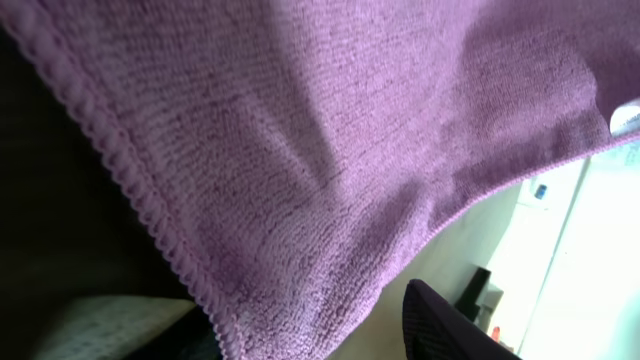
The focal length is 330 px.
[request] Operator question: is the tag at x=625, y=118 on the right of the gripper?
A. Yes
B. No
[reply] A
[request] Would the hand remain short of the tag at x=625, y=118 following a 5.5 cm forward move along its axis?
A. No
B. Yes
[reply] B
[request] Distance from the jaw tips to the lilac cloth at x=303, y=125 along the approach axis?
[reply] 2.0 cm
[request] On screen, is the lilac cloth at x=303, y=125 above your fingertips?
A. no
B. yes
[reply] B
